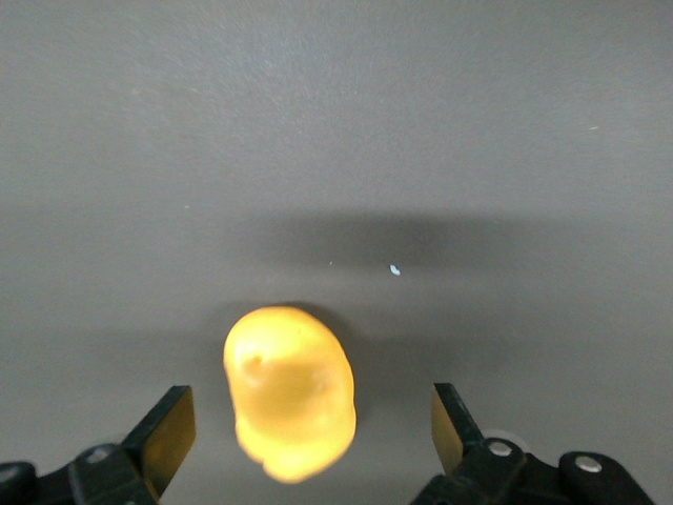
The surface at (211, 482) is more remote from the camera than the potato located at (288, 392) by 0.059 m.
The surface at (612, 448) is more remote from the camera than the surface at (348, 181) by 0.043 m.
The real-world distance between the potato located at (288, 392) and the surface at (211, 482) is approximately 0.114 m.
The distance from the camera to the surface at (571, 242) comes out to 0.227 m.
